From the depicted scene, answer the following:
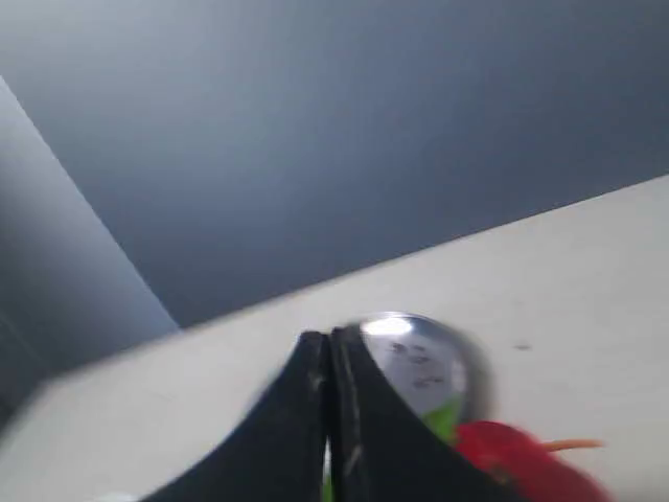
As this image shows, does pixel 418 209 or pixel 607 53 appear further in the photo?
pixel 418 209

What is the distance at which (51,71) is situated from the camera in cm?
109.0

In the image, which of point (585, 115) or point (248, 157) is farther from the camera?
point (248, 157)

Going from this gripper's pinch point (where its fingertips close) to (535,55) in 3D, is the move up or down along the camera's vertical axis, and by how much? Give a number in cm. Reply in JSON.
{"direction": "up", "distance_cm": 30.2}

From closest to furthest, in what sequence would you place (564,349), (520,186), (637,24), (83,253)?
(564,349), (637,24), (520,186), (83,253)

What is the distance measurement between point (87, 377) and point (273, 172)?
1.663 ft

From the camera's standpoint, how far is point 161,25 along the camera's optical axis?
3.196 ft

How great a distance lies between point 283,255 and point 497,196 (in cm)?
46.8

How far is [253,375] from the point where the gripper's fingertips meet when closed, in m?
0.540

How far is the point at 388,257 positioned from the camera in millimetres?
1054

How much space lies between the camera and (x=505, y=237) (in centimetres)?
63.4

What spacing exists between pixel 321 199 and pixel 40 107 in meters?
0.663

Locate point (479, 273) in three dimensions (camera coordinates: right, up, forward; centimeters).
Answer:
(16.7, -5.0, 59.0)

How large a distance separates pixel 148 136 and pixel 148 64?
151 millimetres

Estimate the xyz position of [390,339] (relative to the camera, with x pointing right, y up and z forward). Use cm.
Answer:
(6.0, -11.6, 54.5)

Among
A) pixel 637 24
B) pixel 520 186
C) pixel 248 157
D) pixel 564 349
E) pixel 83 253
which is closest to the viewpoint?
pixel 564 349

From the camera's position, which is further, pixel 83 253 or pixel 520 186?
pixel 83 253

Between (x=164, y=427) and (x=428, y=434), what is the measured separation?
0.636 meters

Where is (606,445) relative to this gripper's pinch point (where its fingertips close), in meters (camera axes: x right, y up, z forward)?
(0.177, -0.107, 0.216)

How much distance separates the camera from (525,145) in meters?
0.869

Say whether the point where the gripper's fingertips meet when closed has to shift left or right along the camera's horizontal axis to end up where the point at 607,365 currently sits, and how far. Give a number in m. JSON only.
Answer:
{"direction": "right", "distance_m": 0.207}

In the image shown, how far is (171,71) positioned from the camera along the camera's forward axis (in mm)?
1010

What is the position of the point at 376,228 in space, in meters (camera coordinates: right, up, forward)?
(0.087, 0.002, 1.030)

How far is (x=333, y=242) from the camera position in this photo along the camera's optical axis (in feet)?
3.528

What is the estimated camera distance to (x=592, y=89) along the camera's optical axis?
800 mm

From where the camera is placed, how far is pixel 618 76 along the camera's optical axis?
0.783 m

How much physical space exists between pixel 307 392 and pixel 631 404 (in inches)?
13.78
